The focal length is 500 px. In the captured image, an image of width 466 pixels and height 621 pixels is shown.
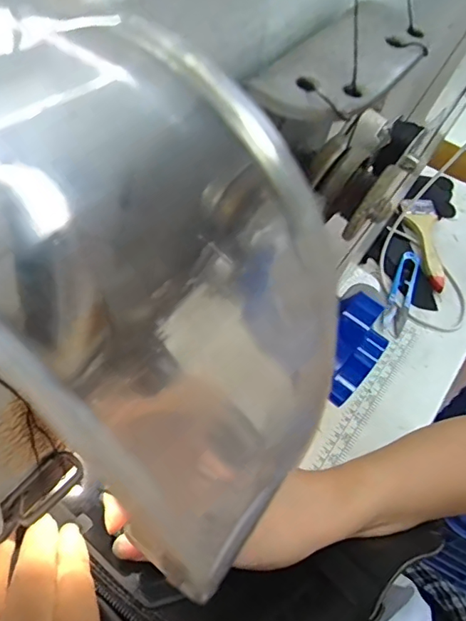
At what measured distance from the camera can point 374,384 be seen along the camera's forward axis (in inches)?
20.46

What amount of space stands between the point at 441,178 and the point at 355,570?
2.033 feet

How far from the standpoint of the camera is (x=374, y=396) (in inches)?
20.17

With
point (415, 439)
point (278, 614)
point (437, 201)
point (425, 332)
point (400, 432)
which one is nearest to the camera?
point (278, 614)

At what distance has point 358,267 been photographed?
1.998 ft

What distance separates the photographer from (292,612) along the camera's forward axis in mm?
226

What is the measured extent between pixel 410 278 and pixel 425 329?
2.78 inches

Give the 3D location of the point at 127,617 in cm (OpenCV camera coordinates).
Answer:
(-4.7, 13.5, 22.0)

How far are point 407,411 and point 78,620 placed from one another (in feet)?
1.28

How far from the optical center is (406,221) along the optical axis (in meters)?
0.64

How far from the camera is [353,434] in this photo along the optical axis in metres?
0.49

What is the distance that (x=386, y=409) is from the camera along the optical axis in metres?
0.50

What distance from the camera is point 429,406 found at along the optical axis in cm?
50.4

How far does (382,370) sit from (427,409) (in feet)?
0.19

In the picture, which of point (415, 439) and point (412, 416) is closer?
point (415, 439)

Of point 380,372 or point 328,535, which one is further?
point 380,372

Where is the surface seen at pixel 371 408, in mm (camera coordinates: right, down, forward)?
(140, 99, 504)

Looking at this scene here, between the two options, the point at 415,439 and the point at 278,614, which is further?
the point at 415,439

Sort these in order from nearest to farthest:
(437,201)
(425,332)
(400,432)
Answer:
(400,432), (425,332), (437,201)

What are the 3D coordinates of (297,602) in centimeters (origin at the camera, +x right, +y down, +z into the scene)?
(3.0, 13.5, 23.1)

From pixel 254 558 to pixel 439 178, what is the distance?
0.65m

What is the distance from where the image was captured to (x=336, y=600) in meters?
0.23

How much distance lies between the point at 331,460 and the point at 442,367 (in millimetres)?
166
